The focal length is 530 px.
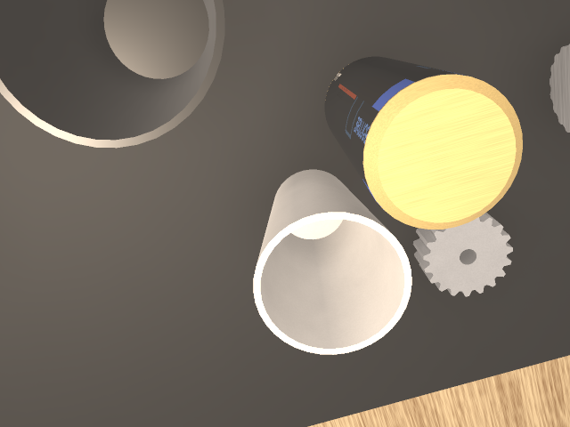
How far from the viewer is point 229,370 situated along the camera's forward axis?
35.7 centimetres

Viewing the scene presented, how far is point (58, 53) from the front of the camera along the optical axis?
22.9cm

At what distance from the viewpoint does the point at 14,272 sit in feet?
1.078

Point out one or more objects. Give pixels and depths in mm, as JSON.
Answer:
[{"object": "cup", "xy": [329, 269], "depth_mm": 289}, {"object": "gear", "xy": [468, 264], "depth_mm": 311}, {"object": "can", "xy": [425, 140], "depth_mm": 173}]

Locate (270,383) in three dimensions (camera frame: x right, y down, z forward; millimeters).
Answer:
(-10, 117, 362)

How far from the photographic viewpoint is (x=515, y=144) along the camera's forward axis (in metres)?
0.175

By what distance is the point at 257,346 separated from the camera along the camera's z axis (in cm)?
35.2

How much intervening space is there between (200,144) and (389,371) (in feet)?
0.648

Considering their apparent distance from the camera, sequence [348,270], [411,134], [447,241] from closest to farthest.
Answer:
[411,134] → [348,270] → [447,241]

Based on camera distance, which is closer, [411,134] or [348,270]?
[411,134]

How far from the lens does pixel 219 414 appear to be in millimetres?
369

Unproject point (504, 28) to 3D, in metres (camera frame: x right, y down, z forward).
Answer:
(0.119, -0.101, 0.291)

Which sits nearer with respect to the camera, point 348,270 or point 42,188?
point 348,270

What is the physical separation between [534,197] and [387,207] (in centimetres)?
18.2

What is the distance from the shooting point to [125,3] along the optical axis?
276mm

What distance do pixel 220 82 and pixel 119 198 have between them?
93 mm

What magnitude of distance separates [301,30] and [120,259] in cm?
17.5

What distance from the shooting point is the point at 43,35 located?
220 mm
